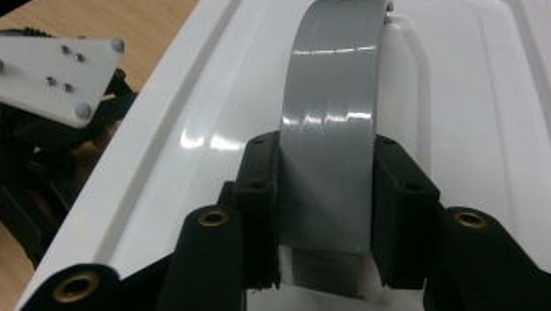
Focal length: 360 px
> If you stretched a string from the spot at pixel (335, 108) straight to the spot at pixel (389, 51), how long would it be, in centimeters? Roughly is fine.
about 11 cm
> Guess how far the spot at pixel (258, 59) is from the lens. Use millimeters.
about 187 mm
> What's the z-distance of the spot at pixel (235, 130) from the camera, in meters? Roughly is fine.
about 0.16 m
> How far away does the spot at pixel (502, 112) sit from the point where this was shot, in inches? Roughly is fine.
about 6 in
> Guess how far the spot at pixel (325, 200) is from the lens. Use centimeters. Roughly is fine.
about 9 cm
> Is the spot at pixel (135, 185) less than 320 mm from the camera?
yes
